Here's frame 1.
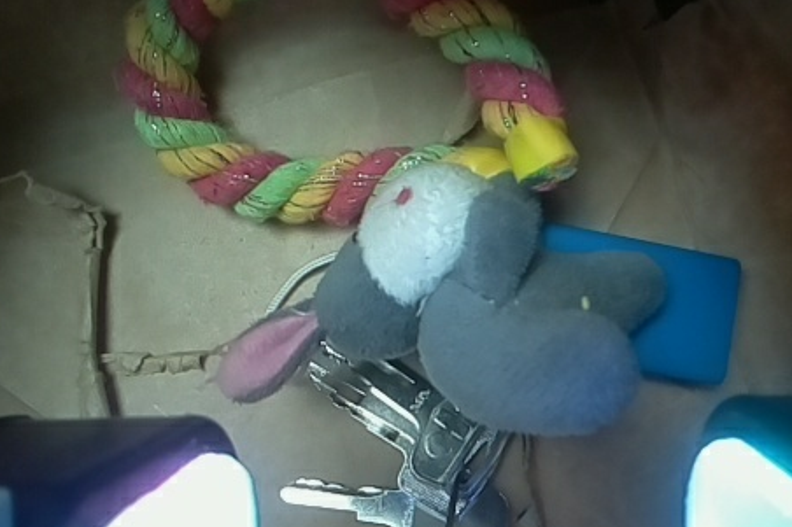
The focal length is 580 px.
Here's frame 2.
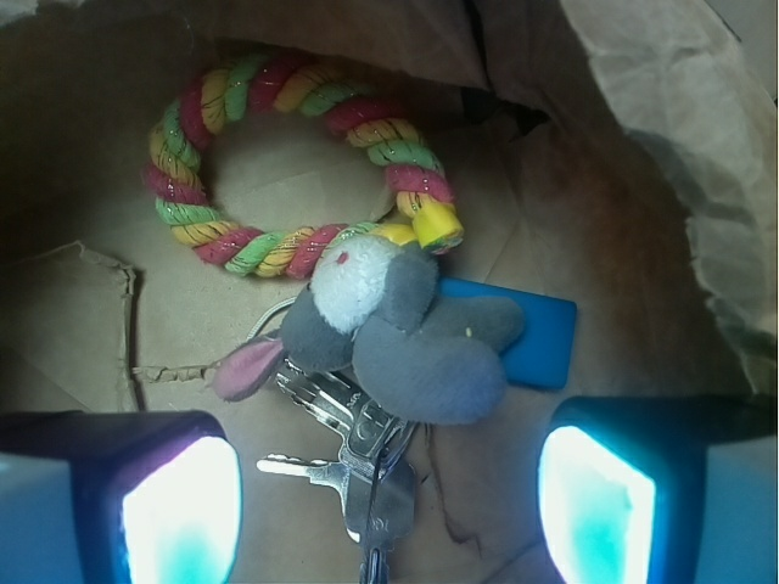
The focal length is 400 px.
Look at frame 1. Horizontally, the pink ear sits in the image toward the left.
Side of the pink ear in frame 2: left.
